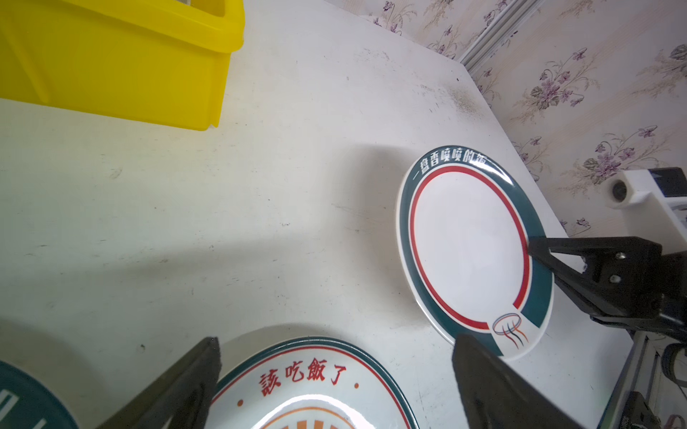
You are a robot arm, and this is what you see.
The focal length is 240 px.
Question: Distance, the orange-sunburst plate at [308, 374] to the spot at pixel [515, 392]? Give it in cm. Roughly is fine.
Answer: 14

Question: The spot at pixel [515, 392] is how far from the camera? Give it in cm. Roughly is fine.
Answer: 6

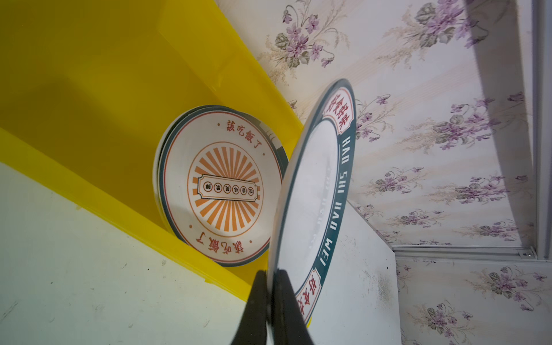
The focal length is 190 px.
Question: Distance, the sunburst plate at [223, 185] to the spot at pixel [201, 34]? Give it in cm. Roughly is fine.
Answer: 19

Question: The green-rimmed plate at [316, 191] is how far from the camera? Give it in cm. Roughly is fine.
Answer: 15

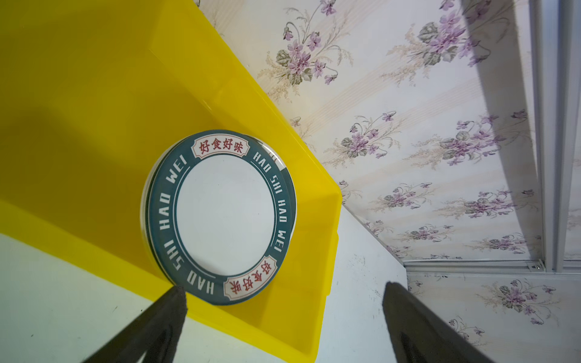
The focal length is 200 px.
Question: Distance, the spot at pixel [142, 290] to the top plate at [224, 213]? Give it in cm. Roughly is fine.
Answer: 11

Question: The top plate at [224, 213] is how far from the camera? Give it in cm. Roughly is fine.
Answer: 24

